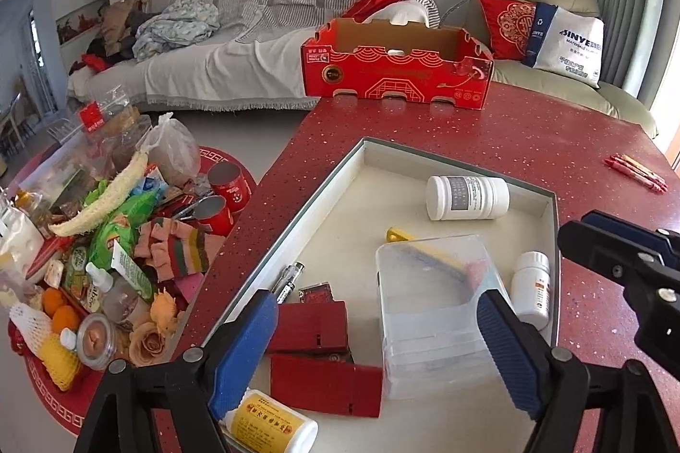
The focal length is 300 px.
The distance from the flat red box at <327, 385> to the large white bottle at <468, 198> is 17.9 cm.
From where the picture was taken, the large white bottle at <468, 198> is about 23.9 cm away.
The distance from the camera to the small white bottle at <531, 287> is 18.6 cm.
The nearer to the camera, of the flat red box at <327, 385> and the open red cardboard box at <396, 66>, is the flat red box.
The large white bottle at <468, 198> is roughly 3.9 cm across.
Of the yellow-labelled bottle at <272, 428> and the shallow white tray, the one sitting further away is the shallow white tray.
